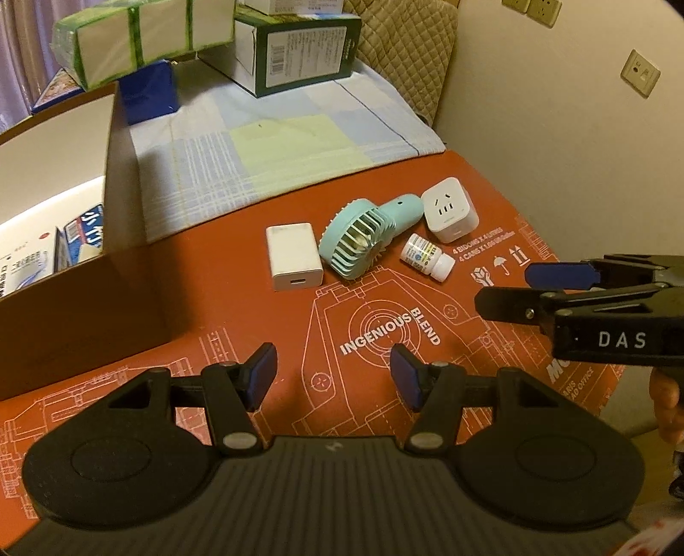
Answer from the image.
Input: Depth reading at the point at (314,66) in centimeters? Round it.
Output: 43 cm
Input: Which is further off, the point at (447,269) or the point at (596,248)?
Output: The point at (596,248)
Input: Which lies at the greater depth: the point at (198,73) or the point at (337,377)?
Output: The point at (198,73)
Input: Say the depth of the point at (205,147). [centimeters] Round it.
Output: 34 cm
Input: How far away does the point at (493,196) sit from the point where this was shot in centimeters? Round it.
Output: 37 cm
